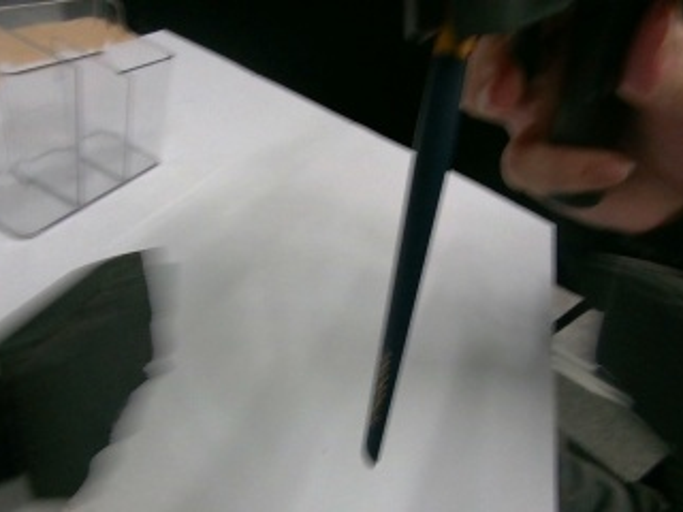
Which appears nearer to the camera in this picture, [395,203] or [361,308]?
[361,308]

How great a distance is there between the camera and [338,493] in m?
0.22

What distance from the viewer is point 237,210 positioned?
350 millimetres

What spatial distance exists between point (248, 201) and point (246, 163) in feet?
0.18

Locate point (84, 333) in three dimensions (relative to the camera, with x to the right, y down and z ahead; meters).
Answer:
(-0.035, 0.011, 0.062)

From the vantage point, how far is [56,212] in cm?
27.7

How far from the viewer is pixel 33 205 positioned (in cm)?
25.9

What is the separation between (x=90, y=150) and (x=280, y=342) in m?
0.17

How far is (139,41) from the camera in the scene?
0.31 meters

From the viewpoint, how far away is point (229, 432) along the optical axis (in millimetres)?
225

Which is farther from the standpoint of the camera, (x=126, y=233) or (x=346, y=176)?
(x=346, y=176)

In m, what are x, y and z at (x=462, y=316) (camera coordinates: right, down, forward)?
(0.090, 0.046, 0.350)

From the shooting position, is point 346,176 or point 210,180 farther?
point 346,176

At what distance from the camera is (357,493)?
0.23 meters

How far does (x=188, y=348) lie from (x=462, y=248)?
0.26 metres

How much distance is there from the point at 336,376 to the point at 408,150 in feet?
1.09

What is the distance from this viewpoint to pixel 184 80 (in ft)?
1.55

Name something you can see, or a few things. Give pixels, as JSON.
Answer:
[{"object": "dark handle", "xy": [413, 246]}]
